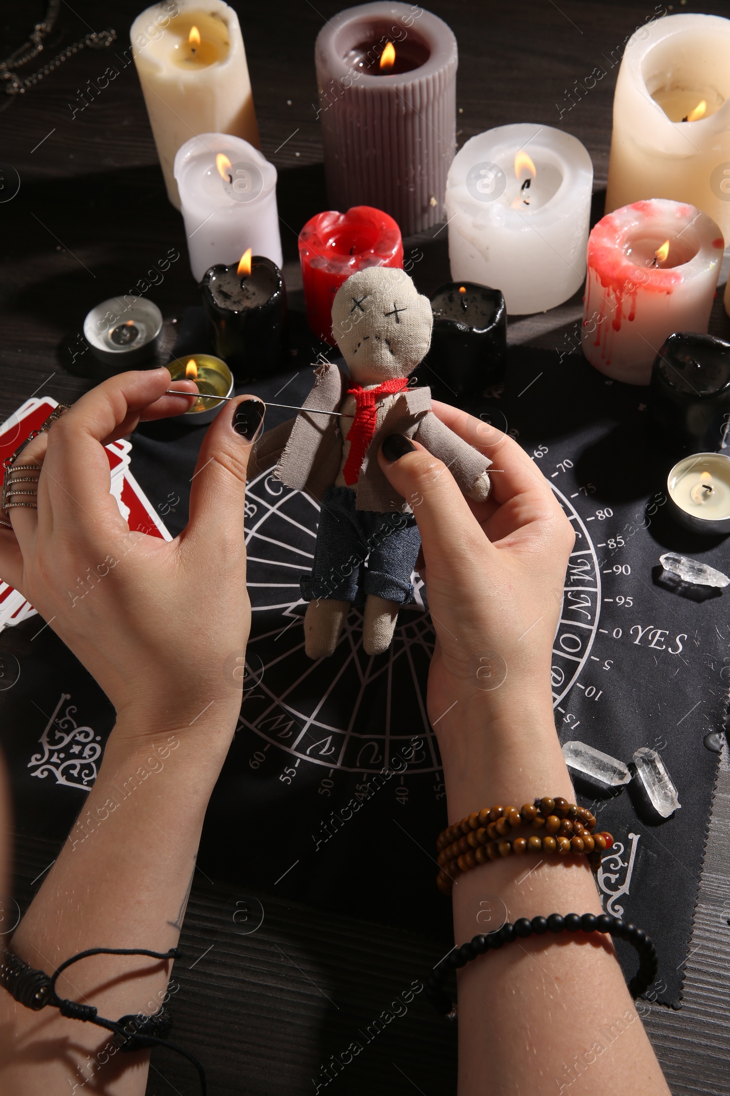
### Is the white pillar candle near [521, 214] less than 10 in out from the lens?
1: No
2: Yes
1

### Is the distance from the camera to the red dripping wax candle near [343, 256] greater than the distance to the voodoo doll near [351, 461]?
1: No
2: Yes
2

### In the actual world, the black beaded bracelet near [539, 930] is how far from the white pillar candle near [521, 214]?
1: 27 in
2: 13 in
2

